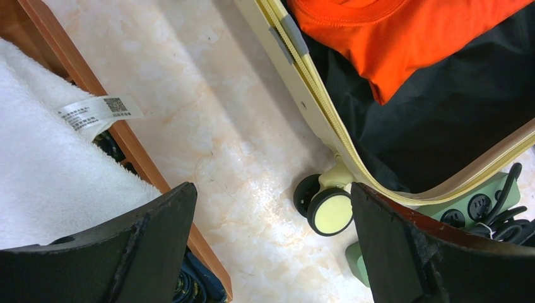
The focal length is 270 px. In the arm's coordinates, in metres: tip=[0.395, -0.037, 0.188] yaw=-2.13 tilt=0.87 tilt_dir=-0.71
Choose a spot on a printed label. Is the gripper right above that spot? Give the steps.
Printed label: pixel (97, 111)
Where the gripper would land: (246, 165)
Error right in the image ≈ -0.128 m
Error up in the image ≈ 0.051 m
Image right, in the arm's axes = (cos(yaw), sin(yaw)) = (cos(-2.13), sin(-2.13)) = (-0.531, -0.848)
Image up, in the arm's axes = (-sin(yaw), cos(yaw)) = (0.848, -0.531)
Move = error right × image right + error up × image up = -0.128 × (-0.531, -0.848) + 0.051 × (0.848, -0.531) = (0.111, 0.081) m
New position = tip + move = (0.395, -0.037) + (0.111, 0.081) = (0.506, 0.044) m
Length of the move = √(0.111² + 0.081²) = 0.137 m
Lined up (within 0.02 m)? 0.137 ≥ 0.02, so no
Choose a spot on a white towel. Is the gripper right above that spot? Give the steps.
White towel: pixel (50, 164)
Where the gripper would land: (246, 165)
Error right in the image ≈ -0.142 m
Error up in the image ≈ 0.009 m
Image right, in the arm's axes = (cos(yaw), sin(yaw)) = (cos(-2.13), sin(-2.13)) = (-0.531, -0.848)
Image up, in the arm's axes = (-sin(yaw), cos(yaw)) = (0.848, -0.531)
Move = error right × image right + error up × image up = -0.142 × (-0.531, -0.848) + 0.009 × (0.848, -0.531) = (0.083, 0.116) m
New position = tip + move = (0.395, -0.037) + (0.083, 0.116) = (0.478, 0.079) m
Length of the move = √(0.083² + 0.116²) = 0.143 m
Lined up (within 0.02 m)? 0.143 ≥ 0.02, so no
